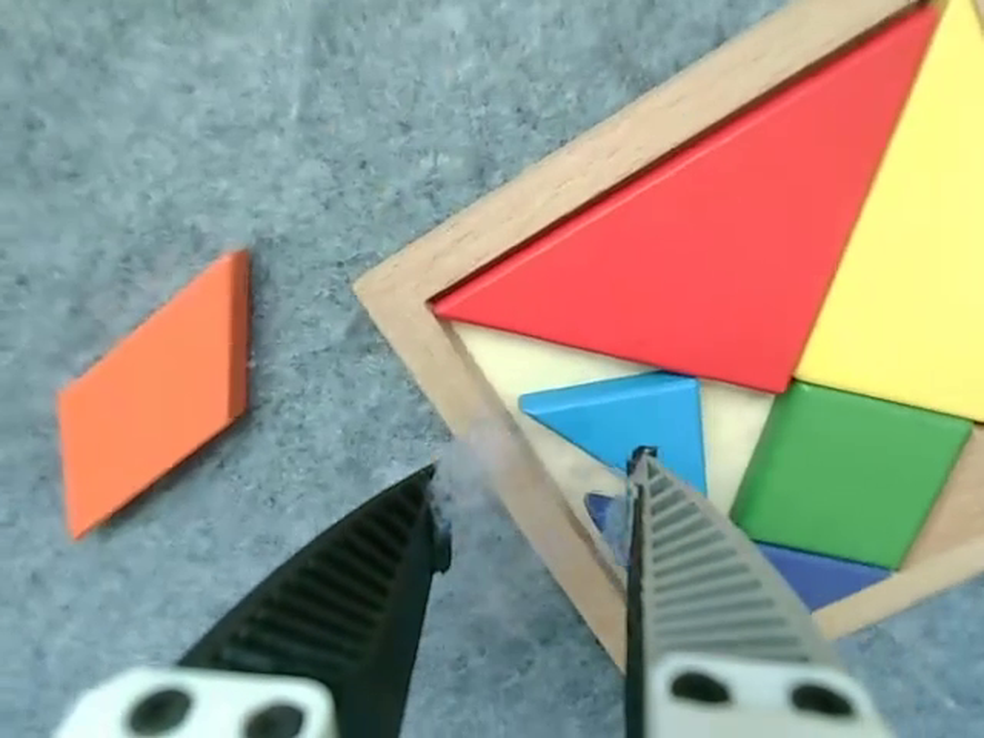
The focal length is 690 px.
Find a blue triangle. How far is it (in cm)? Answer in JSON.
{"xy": [634, 425], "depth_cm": 13.4}
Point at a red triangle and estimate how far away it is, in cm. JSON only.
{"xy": [692, 245], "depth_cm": 12.1}
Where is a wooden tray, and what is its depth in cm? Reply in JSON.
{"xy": [508, 232], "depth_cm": 12.2}
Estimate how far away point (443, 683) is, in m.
0.169
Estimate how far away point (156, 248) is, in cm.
13.4
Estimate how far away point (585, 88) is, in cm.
12.2
